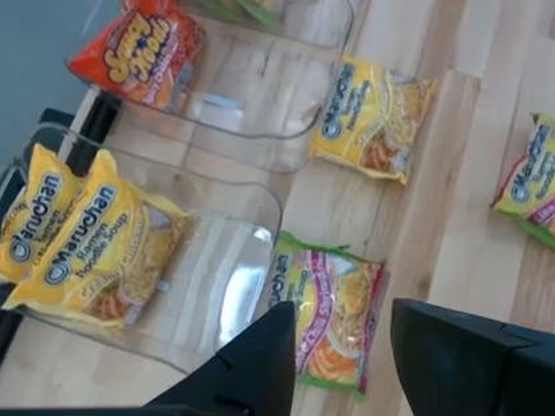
Measured from the fingertips, the yellow Maruchan packet at column 91, row 282 is 34.5 centimetres away.
Along the gripper's pointing direction, the green packet at column 327, row 279 lies ahead of the fingertips by 29.6 centimetres.
